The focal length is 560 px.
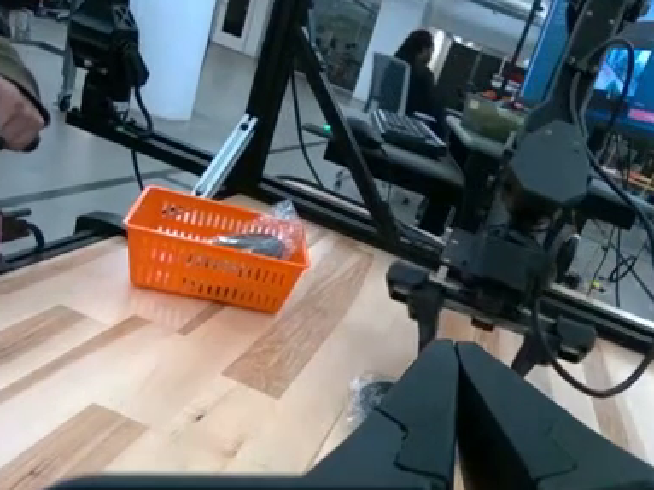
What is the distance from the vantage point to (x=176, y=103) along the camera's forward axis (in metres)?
3.77

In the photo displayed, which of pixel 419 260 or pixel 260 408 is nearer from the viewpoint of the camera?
pixel 260 408

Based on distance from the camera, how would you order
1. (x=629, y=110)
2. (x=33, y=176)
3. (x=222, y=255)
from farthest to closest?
(x=33, y=176)
(x=629, y=110)
(x=222, y=255)

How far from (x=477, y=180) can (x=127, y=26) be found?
686 millimetres

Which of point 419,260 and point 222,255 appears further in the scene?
point 419,260

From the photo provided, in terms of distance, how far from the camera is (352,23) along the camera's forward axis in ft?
14.55

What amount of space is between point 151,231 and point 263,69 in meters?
0.38

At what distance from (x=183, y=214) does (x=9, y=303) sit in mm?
184

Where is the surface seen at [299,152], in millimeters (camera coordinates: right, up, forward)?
(-41, 150, 933)

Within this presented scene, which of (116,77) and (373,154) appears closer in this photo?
(116,77)

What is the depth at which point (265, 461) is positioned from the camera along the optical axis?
33.7 cm

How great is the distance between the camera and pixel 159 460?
31.8 cm

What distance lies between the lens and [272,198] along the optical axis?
81.7cm

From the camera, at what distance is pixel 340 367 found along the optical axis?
0.46m

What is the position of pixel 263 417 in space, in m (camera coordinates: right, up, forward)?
(-0.041, -0.116, 0.376)

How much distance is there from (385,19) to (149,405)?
4513 mm

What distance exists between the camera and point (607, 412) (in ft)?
1.69

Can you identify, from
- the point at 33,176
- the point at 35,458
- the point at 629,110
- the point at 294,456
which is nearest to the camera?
the point at 35,458

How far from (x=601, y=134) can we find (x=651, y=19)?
236mm

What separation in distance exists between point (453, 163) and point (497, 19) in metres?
3.51

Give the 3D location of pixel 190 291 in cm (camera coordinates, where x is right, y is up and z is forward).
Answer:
(-11.5, -4.0, 49.2)

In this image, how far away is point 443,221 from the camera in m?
1.20

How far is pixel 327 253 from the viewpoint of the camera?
2.304 feet
